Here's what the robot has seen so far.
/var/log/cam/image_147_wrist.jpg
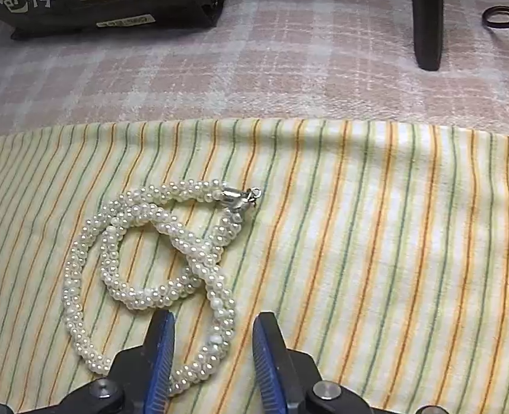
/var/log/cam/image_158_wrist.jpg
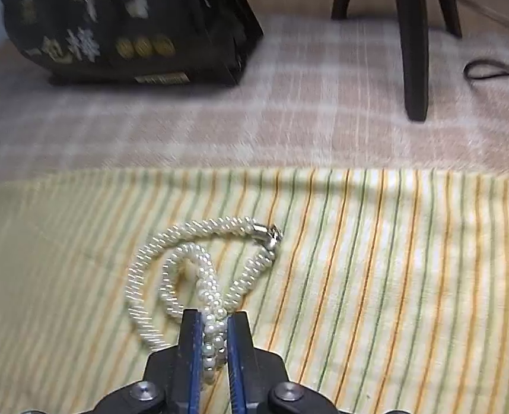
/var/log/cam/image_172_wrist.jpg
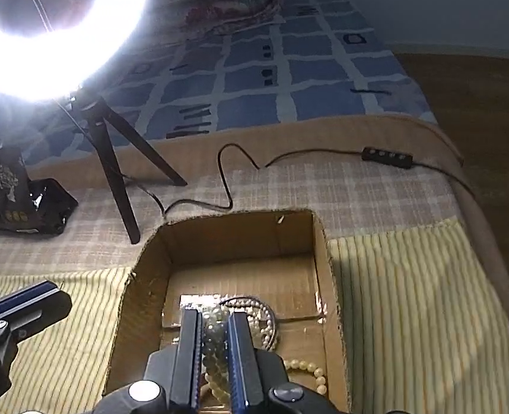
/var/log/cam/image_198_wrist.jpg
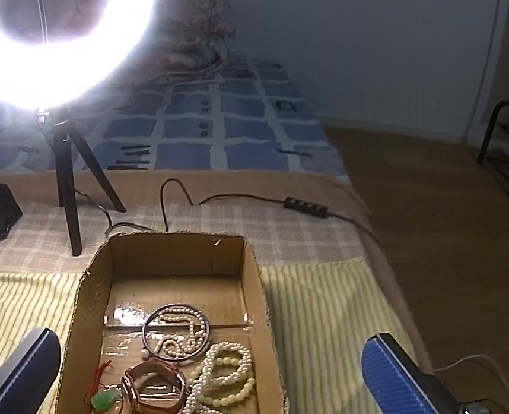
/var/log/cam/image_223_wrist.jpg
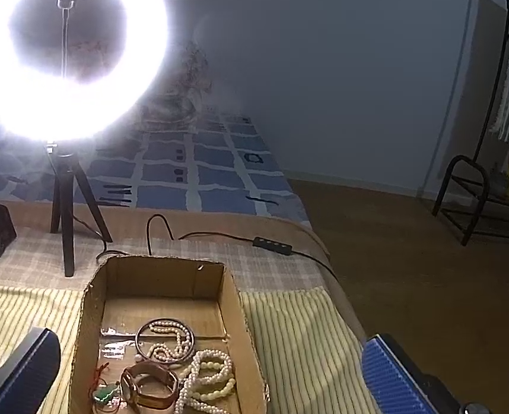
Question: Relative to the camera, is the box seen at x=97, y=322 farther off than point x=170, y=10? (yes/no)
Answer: No

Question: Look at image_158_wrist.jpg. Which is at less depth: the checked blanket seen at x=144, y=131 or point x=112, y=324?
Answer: Point x=112, y=324

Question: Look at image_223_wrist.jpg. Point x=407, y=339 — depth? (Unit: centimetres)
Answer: Approximately 101 cm

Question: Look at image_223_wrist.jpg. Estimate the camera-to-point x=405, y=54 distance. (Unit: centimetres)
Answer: Approximately 174 cm

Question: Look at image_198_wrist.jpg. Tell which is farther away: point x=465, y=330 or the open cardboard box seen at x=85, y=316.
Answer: Point x=465, y=330

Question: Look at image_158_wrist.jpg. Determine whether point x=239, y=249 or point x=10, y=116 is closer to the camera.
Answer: Point x=239, y=249

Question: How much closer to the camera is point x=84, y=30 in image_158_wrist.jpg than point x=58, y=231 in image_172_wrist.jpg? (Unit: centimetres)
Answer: 23 cm

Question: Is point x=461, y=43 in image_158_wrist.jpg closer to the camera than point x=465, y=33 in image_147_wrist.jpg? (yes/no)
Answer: No

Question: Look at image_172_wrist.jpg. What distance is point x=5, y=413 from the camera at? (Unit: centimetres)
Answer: Approximately 28 cm

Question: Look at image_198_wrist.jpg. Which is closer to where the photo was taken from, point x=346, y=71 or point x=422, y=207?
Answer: Point x=422, y=207

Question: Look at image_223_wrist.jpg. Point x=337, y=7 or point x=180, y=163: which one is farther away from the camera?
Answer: Point x=337, y=7

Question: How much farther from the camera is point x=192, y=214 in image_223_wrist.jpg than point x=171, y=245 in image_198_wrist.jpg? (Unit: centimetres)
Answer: 31 cm

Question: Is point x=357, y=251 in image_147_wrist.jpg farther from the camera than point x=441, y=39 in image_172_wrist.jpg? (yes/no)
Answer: No

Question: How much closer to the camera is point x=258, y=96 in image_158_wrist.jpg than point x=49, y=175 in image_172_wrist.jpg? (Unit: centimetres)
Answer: 36 cm

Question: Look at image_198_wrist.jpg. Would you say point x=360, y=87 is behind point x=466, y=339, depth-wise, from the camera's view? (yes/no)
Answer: Yes

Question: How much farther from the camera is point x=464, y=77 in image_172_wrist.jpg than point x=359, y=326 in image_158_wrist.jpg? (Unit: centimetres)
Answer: 116 cm

